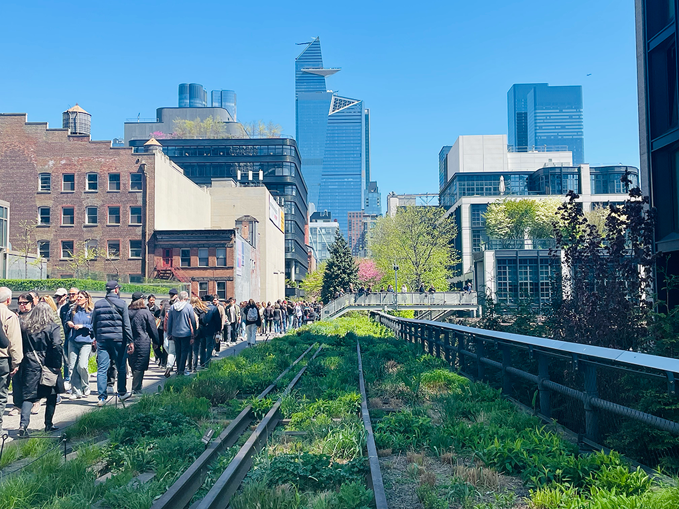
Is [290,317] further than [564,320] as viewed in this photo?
Yes

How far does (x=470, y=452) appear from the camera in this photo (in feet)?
21.4

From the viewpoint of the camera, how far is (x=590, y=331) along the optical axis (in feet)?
31.5

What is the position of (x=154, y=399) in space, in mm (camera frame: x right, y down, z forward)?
(-2750, 2150, 9633)

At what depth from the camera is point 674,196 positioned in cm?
1941

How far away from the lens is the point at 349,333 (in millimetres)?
25406

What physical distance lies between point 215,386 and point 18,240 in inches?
2061

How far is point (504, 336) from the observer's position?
873cm

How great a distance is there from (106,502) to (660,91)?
20542mm

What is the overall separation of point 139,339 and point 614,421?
7876 mm

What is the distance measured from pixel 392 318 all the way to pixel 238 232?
32435 millimetres

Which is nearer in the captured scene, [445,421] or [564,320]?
[445,421]

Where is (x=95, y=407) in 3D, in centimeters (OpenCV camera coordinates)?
(-381, 239, 1011)

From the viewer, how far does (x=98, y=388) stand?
10.7 m

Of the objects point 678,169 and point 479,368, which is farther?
point 678,169

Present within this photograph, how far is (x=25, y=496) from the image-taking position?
5.05 meters

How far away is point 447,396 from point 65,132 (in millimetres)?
56273

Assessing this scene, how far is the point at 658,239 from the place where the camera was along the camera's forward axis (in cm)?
1900

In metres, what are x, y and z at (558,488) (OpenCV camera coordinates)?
(1.69, 1.81, 5.01)

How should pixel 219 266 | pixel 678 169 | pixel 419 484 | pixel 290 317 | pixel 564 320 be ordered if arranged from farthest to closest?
pixel 219 266 → pixel 290 317 → pixel 678 169 → pixel 564 320 → pixel 419 484

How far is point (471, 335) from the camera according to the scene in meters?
11.3

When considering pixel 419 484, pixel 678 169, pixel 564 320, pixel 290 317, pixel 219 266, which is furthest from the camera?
pixel 219 266

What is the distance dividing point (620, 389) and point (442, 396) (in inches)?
119
